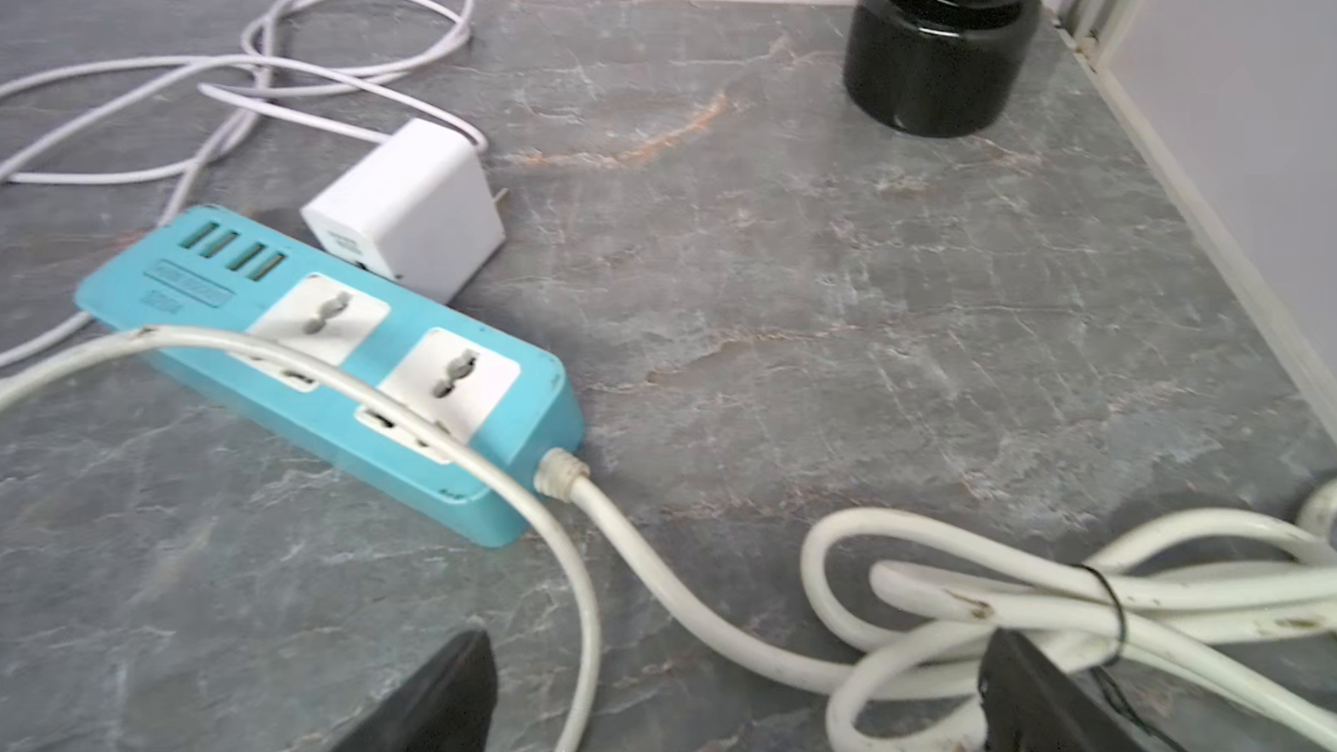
1. How much jaw opening does the white adapter block at (406, 214) require? Answer in meters. Round it.
From the image, the width of the white adapter block at (406, 214) is estimated at 0.05 metres.
2. At what distance from the camera does the white adapter block at (406, 214) appear? Answer in meters. Round it.
The white adapter block at (406, 214) sits 0.19 metres from the camera.
3. At what distance from the camera does the turquoise plastic power strip appear? Answer in meters. Round it.
From the lens, the turquoise plastic power strip is about 0.19 metres away.
